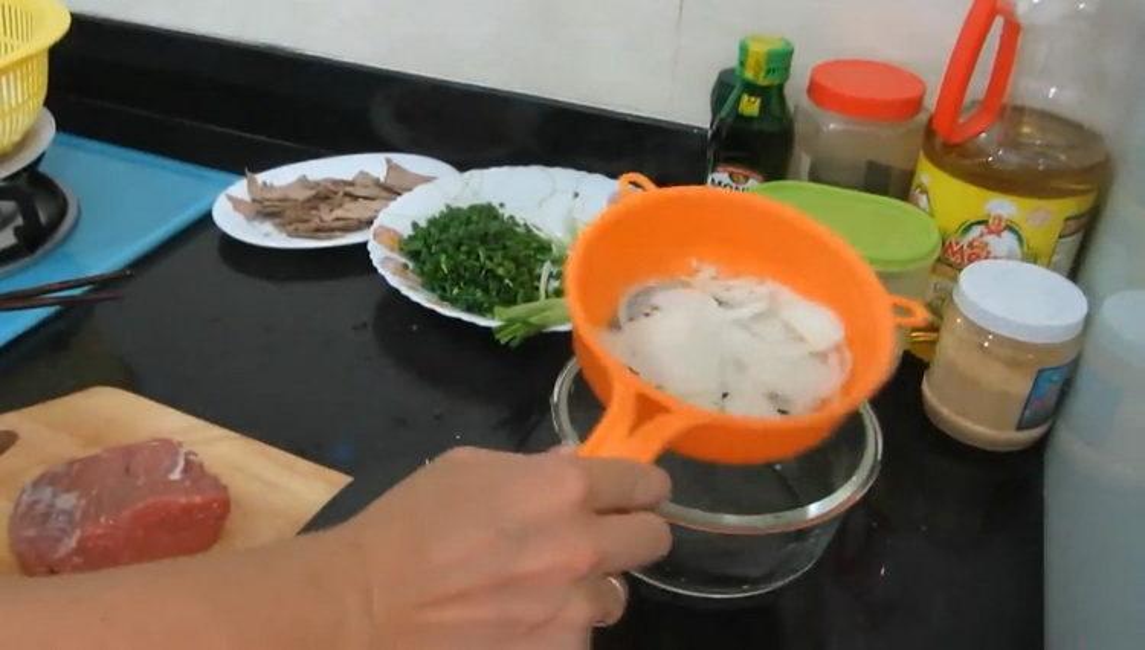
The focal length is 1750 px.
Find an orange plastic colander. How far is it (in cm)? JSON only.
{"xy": [733, 250], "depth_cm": 107.6}
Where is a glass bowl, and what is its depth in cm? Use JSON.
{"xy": [744, 504], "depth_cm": 106.2}
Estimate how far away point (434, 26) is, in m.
1.38
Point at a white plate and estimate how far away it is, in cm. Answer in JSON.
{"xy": [516, 197], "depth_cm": 135.4}
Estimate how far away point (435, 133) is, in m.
1.43
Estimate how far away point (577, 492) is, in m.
0.86
